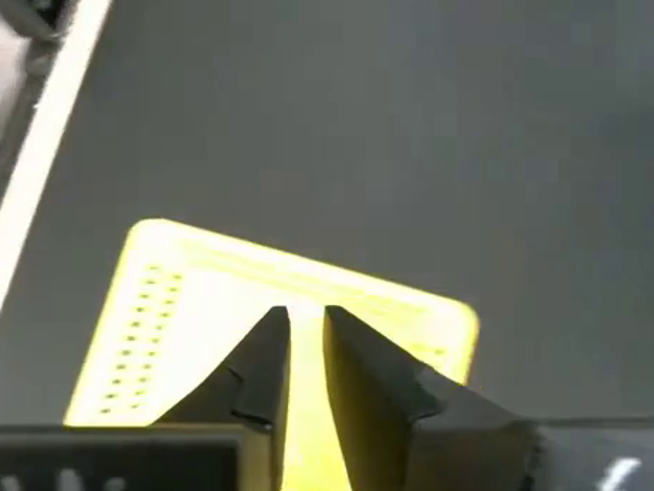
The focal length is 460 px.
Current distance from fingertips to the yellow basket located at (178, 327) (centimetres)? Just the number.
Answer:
16.0
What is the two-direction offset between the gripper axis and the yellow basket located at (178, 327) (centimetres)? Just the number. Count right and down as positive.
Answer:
-6.3, 7.1
